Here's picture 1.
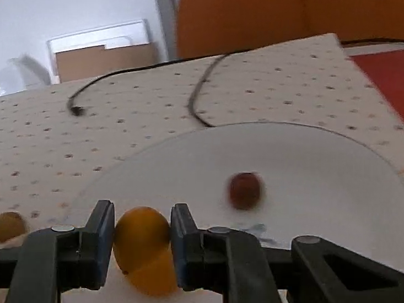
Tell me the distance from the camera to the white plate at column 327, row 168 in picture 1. 25.9 cm
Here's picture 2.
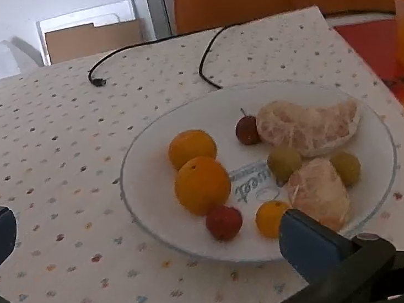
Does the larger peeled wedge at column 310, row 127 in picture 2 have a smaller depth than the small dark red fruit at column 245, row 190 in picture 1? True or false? False
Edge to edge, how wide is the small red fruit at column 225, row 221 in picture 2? 2.5 cm
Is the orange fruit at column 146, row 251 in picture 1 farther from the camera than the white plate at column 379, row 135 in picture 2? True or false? False
